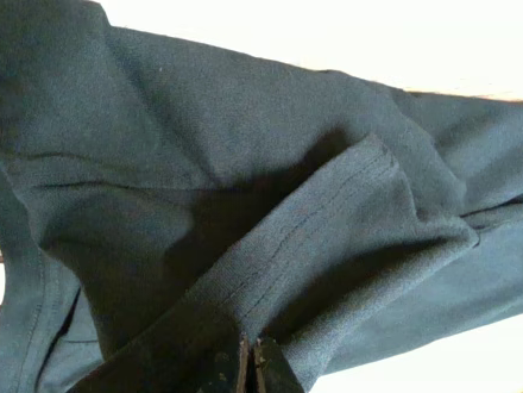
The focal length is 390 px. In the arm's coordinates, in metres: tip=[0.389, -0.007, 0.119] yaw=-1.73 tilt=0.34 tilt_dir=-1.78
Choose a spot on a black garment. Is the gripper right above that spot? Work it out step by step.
Black garment: pixel (191, 149)
Spot straight below the gripper: (172, 181)
Offset right in the image ≈ 0.011 m
Offset up in the image ≈ 0.015 m
Image right, in the arm's axes = (cos(yaw), sin(yaw)) = (cos(-1.73), sin(-1.73)) = (-0.159, -0.987)
Image up, in the arm's axes = (-sin(yaw), cos(yaw)) = (0.987, -0.159)
Move = offset right × image right + offset up × image up = 0.011 × (-0.159, -0.987) + 0.015 × (0.987, -0.159) = (0.013, -0.013) m
Target = tip + move = (0.389, -0.007) + (0.013, -0.013) = (0.402, -0.020) m
Length of the move = √(0.013² + (-0.013)²) = 0.018 m
Lined up (within 0.02 m)? 0.018 < 0.02, so yes
